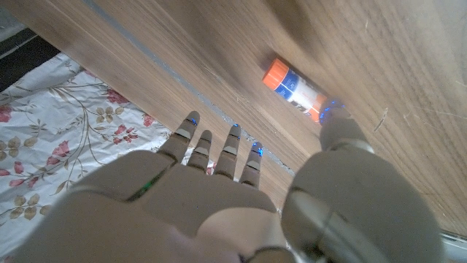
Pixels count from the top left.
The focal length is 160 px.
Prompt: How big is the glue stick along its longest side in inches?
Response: 2.6 inches

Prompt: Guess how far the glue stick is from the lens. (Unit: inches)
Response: 6.6 inches

